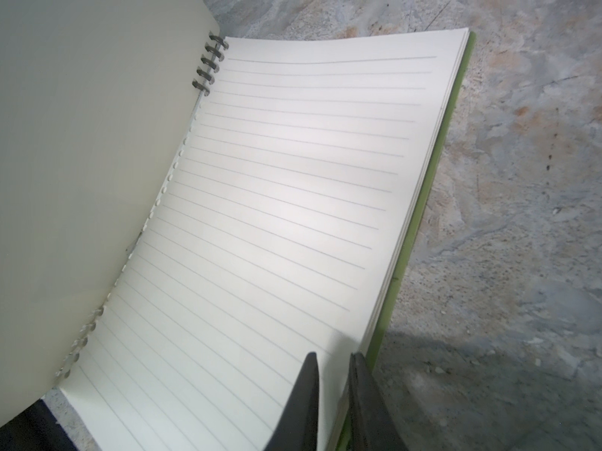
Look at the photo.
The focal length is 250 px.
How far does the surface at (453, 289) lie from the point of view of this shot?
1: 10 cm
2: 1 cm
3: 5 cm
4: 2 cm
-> 1
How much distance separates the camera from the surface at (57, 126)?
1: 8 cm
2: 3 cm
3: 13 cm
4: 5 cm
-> 3
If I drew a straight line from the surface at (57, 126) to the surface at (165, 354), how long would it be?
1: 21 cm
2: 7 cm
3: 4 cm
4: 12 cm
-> 4
